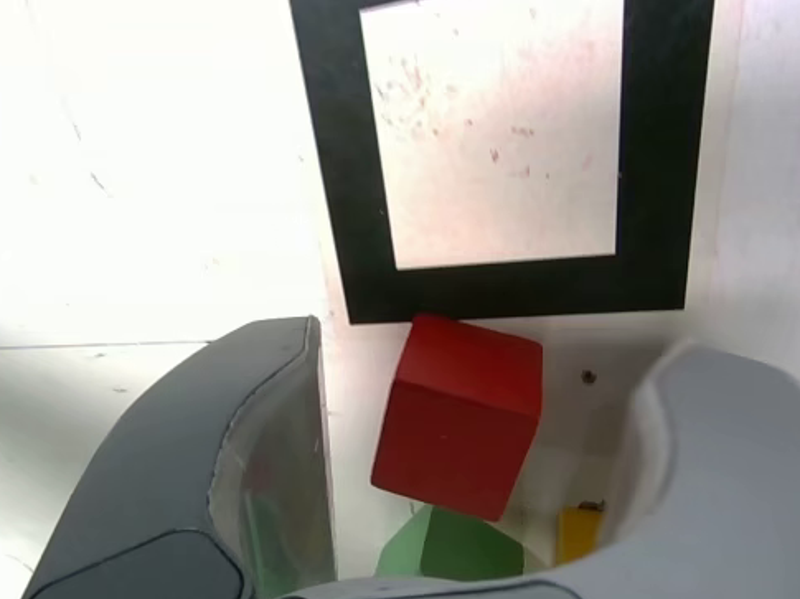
Does the red cube stretch wider than 0.017m? (yes/no)
yes
How long is the red cube, measured along its longest visible side?
approximately 0.054m
